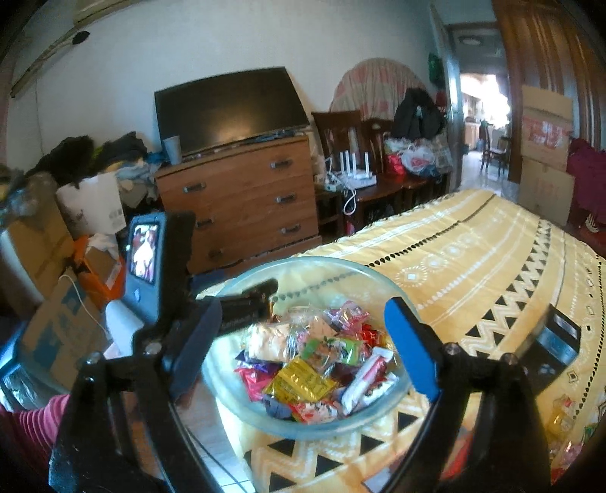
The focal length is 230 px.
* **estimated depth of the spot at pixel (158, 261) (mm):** 136
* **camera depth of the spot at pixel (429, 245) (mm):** 637
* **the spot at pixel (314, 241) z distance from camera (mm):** 1391
